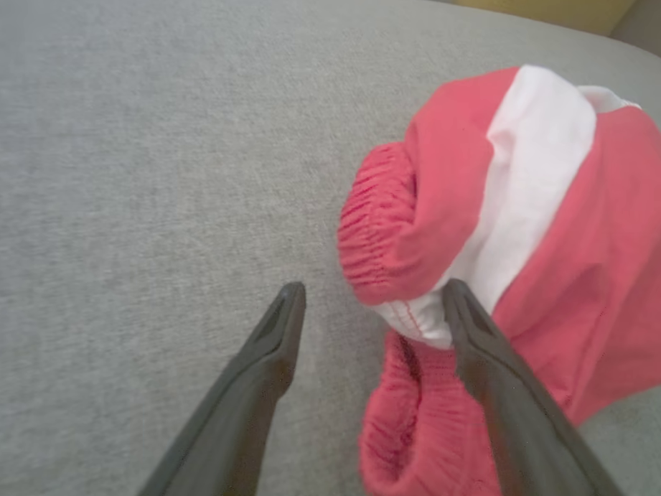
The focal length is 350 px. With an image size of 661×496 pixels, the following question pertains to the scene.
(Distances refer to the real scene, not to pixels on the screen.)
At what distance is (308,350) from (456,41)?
0.875ft

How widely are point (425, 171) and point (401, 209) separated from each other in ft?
0.04

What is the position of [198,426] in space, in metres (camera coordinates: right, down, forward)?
(-0.024, 0.032, 0.065)

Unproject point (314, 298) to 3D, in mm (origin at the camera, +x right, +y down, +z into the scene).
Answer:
(-5, 19, 130)

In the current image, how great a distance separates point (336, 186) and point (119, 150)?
0.287ft

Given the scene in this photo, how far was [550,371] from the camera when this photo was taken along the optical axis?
0.09 m

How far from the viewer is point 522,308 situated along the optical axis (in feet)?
0.29

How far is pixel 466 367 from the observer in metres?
0.08

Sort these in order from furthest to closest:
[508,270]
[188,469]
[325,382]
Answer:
[325,382] → [508,270] → [188,469]

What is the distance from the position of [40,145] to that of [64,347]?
8.4cm

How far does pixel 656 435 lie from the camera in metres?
0.13

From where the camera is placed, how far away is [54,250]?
0.12m

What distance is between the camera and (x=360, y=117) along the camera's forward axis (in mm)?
187

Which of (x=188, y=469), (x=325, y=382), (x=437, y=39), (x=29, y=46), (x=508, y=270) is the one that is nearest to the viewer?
(x=188, y=469)

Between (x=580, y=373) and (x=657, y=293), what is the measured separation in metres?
0.04

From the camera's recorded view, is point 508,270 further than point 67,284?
No

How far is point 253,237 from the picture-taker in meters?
0.14

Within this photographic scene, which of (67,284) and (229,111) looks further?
(229,111)

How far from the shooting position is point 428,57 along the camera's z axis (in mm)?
241

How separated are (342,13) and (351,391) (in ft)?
0.86

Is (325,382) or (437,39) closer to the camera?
(325,382)

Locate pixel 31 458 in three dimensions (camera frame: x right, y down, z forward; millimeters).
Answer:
(-78, 55, 94)

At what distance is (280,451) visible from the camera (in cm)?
10.5
